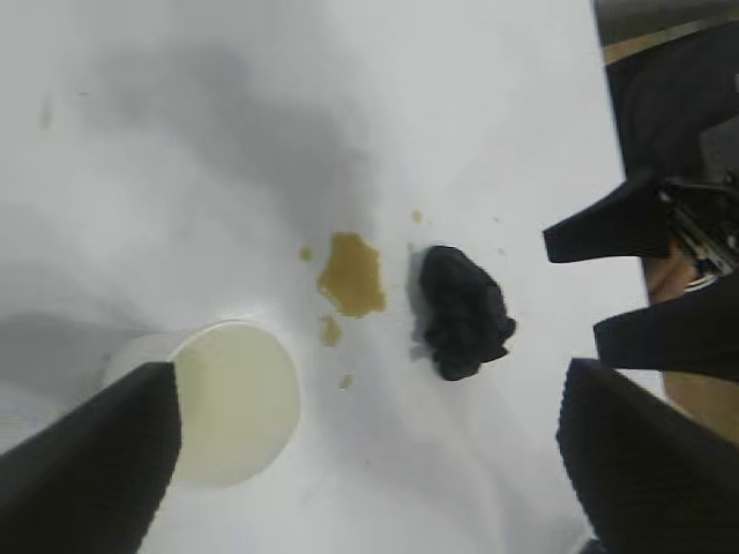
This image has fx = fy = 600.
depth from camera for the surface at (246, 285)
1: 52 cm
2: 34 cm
2
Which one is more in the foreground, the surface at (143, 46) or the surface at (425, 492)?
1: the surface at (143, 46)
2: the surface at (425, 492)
1
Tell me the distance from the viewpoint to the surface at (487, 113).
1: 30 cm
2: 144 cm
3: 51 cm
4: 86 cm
3
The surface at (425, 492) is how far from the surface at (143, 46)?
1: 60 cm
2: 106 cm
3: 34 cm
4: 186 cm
3
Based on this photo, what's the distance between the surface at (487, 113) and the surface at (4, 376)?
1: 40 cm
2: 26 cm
1
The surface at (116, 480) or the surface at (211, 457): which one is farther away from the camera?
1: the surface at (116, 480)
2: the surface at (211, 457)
2
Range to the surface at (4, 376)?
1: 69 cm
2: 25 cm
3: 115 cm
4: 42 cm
2
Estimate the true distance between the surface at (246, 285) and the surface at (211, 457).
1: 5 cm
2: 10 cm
2
